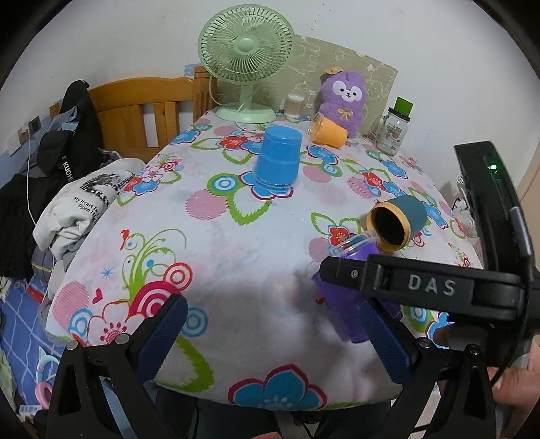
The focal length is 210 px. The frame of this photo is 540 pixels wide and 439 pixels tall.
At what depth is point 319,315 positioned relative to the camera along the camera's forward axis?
18.5 centimetres

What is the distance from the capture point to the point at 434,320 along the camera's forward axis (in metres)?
0.189

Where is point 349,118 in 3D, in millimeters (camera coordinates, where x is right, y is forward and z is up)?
(223, 499, 336)

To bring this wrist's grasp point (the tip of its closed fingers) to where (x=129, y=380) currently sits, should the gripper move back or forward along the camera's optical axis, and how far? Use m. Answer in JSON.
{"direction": "back", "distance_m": 0.088}

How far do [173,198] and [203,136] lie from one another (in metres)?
0.220

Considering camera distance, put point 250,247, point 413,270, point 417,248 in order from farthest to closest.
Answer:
point 417,248, point 250,247, point 413,270

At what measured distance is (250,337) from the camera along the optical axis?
0.531ft

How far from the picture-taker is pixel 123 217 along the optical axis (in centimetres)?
22.2

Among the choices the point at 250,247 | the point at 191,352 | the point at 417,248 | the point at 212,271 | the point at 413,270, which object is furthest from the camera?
the point at 417,248

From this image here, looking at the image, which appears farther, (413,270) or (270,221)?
(270,221)

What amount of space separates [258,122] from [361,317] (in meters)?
0.529

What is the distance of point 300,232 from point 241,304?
11.7cm

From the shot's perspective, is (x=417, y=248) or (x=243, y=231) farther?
(x=417, y=248)

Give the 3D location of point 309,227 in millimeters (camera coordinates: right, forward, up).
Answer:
(48, 260, 10)

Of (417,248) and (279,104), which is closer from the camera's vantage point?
(417,248)

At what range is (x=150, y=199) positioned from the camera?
251mm

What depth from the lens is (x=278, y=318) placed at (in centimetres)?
17.7

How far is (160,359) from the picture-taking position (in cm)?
7.1

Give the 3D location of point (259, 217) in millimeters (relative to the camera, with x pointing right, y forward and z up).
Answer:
(-15, 259, 22)

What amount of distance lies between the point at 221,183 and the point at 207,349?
22.7 cm

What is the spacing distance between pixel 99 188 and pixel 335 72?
27.84 inches

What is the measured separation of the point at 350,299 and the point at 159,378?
0.167 meters

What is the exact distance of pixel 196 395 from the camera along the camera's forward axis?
0.121m

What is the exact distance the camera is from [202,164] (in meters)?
0.323

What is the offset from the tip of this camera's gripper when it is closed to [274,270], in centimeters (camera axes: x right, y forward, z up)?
(0.3, 8.1, -0.1)

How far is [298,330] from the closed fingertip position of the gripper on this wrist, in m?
0.070

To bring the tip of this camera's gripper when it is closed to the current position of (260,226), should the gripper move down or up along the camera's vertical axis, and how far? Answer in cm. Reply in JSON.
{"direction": "up", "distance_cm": 4.5}
